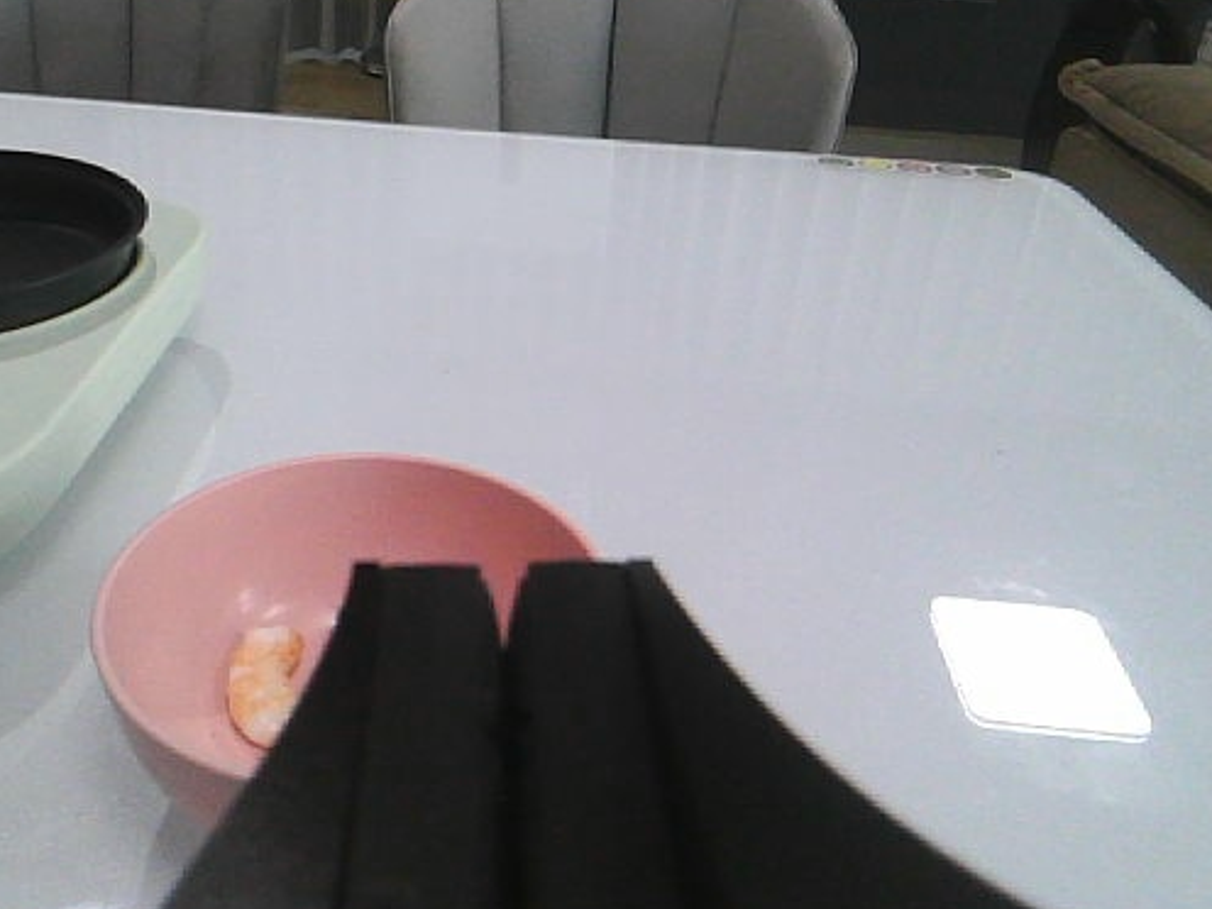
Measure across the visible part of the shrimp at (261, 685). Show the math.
Actual size ≈ 3.5 cm
Endpoints: (253, 743), (271, 627)
Size in the image = √((271 − 253)² + (743 − 627)²) = 117 px
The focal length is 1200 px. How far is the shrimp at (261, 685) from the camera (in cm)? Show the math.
Distance from the camera = focal length × actual size ÷ size in the image = 1200 × 3.5 ÷ 117 = 35.9 cm
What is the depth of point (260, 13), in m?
1.51
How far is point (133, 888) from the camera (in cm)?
30.5
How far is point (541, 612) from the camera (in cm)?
10.6
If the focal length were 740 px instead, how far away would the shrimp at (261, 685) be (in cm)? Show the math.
Distance from the camera = focal length × actual size ÷ size in the image = 740 × 3.5 ÷ 117 = 22.1 cm
